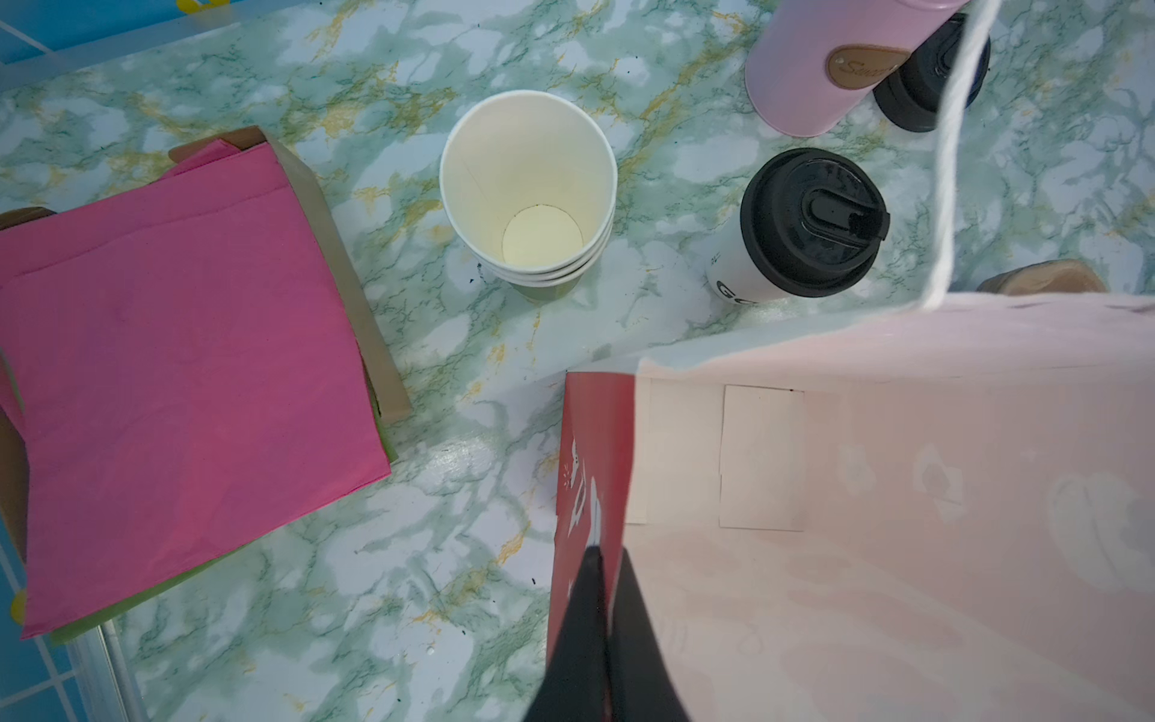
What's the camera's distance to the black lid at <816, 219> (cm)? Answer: 23.8
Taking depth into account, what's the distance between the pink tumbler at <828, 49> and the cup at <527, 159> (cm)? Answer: 23.8
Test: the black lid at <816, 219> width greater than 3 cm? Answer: Yes
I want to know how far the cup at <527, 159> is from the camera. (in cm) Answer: 24.6
